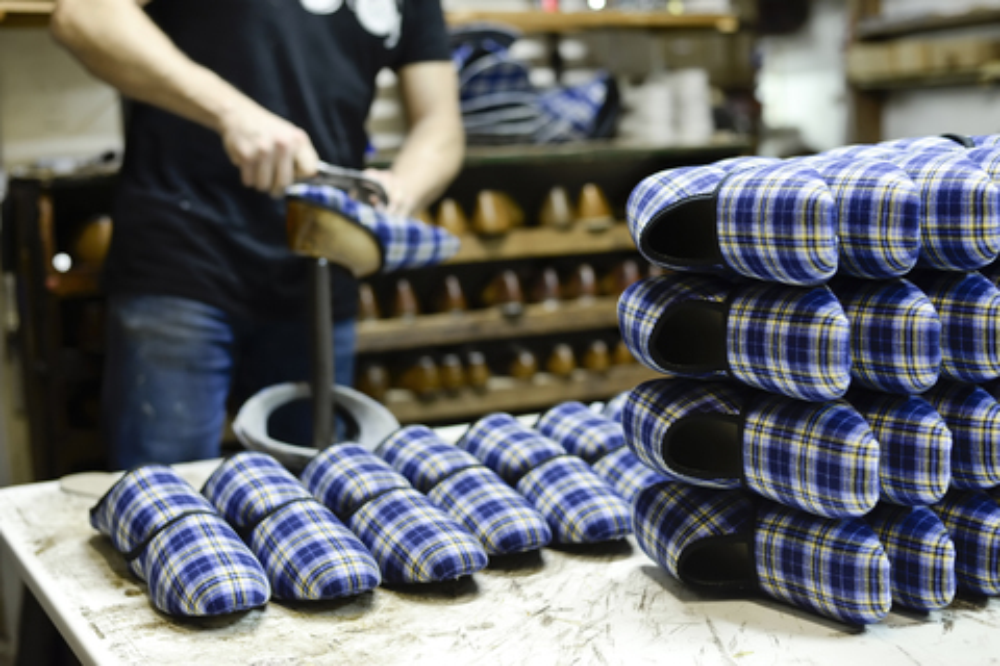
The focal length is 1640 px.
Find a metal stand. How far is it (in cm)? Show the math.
Location: (321, 356)
Opposite edges: (321, 259), (323, 448)
Size in the image = √((323 − 321)² + (448 − 259)²) = 189 px
Actual size ≈ 24.5 cm
Depth = focal length × actual size / size in the image = 1640 × 24.5 / 189 = 212.6 cm
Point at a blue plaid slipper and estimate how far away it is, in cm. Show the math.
Location: (765, 550)
Opposite edges: (636, 515), (888, 585)
Size in the image = √((888 − 636)² + (585 − 515)²) = 262 px
Actual size ≈ 26.3 cm
Depth = focal length × actual size / size in the image = 1640 × 26.3 / 262 = 164.6 cm
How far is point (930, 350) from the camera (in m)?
1.555
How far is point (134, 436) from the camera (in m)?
2.477
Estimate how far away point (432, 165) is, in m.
2.711
